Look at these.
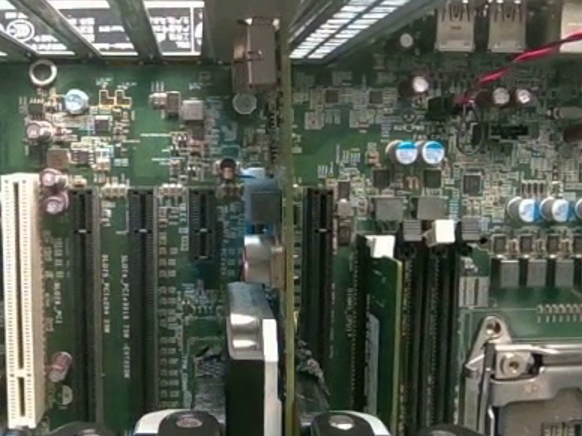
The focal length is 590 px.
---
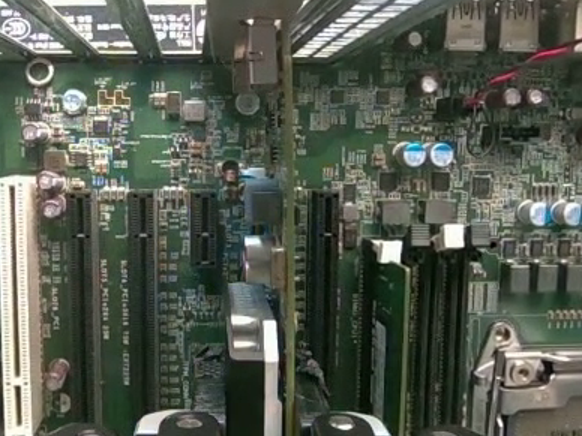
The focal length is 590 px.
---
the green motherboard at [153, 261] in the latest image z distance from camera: 0.20m
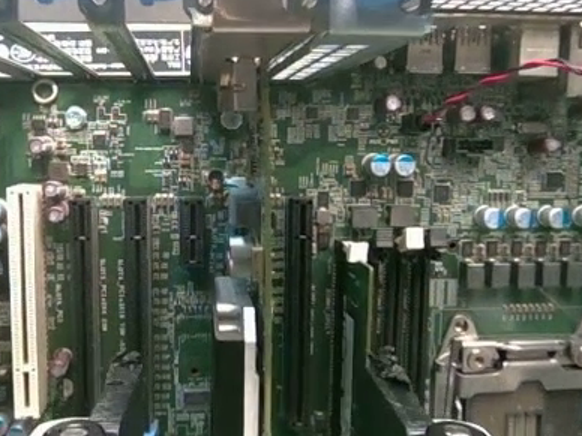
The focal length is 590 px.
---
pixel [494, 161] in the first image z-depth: 0.22m
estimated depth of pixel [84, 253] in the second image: 0.19m
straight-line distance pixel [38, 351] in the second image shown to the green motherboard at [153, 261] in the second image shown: 0.05m
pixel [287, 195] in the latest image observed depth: 0.23m
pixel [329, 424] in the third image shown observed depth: 0.24m
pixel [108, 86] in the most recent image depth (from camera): 0.21m
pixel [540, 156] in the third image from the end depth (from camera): 0.23m
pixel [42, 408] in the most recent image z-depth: 0.22m
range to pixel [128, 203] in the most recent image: 0.22m
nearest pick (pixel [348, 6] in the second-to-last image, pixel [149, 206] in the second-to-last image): pixel [348, 6] in the second-to-last image
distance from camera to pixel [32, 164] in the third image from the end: 0.20m
